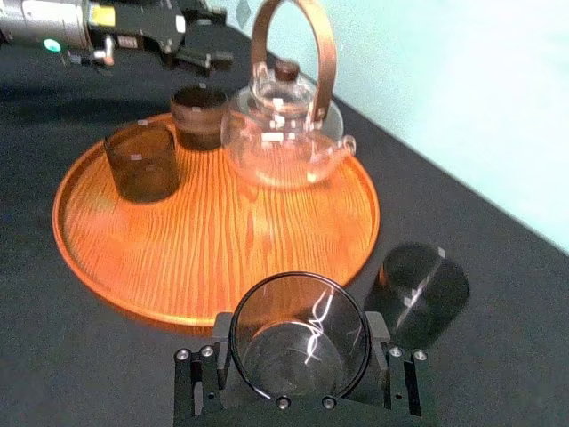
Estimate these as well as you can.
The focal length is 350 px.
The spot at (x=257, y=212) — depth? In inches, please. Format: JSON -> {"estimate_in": 14.6}
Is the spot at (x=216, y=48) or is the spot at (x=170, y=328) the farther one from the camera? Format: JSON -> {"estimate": "spot at (x=216, y=48)"}
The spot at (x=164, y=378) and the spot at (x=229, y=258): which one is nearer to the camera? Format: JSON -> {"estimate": "spot at (x=164, y=378)"}
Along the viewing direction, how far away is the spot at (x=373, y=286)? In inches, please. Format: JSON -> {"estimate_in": 11.2}
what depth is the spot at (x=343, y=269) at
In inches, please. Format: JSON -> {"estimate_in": 12.8}
